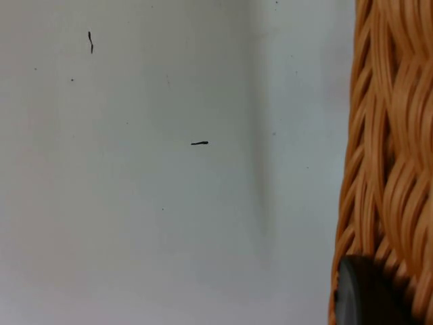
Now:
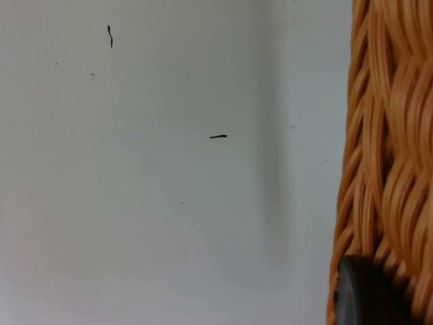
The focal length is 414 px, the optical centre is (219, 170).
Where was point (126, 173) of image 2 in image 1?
[107, 180]
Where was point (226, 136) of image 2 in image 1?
[207, 142]
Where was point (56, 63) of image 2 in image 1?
[35, 69]
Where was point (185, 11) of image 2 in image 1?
[166, 17]
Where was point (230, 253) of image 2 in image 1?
[212, 260]
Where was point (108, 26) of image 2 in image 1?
[89, 32]
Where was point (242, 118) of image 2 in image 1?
[224, 124]
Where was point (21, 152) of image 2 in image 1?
out of view
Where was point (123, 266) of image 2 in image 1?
[103, 274]
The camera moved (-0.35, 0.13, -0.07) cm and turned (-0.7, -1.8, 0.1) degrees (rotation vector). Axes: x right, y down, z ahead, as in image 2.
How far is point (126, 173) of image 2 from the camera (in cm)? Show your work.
Same point in image 1: (107, 180)
Lens distortion: small
With the camera's turn undone = (107, 180) rotated by (0.7, 1.8, -0.1) degrees = (121, 175)
Parallax in x = 121 - 126 = -5 px, too small to triangulate
Depth by eye ~ 28.6 cm
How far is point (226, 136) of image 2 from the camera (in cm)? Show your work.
Same point in image 1: (207, 142)
Lens distortion: small
With the camera's turn undone = (207, 142) rotated by (0.7, 1.8, -0.1) degrees = (220, 137)
Parallax in x = 220 - 226 = -6 px, too small to triangulate
Depth by eye ~ 31.8 cm
